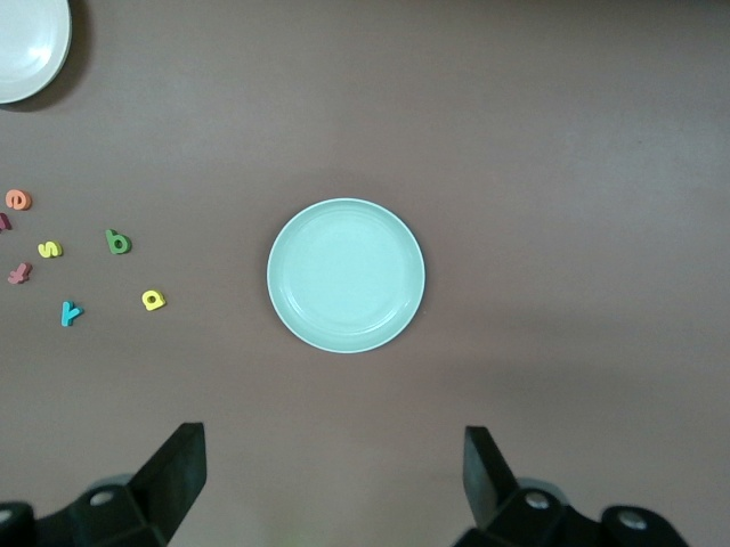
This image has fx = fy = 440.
The point at (16, 156) is at a depth of 0.559 m.
From where the picture was taken, the green plate at pixel (346, 276) is about 0.579 m away.
The z-distance from the camera to the point at (204, 410) is 0.622 m.
In this image, the depth of the point at (274, 325) is roughly 0.598 m.
The point at (225, 340) lies at roughly 0.603 m from the camera.
